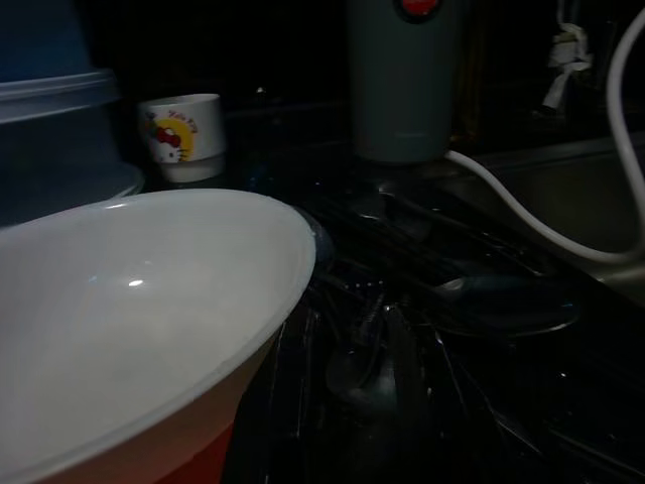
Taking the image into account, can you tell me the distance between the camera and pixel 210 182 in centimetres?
43.5

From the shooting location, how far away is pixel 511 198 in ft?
1.589

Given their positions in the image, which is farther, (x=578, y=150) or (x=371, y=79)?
(x=578, y=150)

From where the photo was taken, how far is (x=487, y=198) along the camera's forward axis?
0.492 metres

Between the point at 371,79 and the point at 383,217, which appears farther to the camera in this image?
the point at 371,79

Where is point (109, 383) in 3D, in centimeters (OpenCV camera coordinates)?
(-7.6, 4.9, 14.1)

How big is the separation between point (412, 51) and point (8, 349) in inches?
15.24

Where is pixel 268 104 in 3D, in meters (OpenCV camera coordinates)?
(-0.074, -0.171, 0.509)

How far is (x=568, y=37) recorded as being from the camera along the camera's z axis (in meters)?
0.521

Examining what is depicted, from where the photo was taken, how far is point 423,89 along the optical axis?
16.32 inches

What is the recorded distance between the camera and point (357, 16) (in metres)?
0.398

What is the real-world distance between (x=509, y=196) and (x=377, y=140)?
6.91 inches

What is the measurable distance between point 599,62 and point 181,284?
22.44 inches

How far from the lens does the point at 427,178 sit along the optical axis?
1.586ft

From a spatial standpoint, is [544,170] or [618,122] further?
[544,170]

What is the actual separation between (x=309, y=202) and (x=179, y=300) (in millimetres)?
147

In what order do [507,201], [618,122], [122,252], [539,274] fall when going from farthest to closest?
[507,201] > [618,122] > [539,274] > [122,252]

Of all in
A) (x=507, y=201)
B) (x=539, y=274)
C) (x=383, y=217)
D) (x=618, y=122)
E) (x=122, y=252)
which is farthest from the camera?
(x=507, y=201)

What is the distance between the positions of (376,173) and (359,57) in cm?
11.9

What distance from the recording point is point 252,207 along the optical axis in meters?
0.163

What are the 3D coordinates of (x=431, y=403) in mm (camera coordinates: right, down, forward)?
(17, 27, 68)

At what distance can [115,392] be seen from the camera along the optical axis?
5.41 inches

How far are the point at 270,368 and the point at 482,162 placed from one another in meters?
0.483
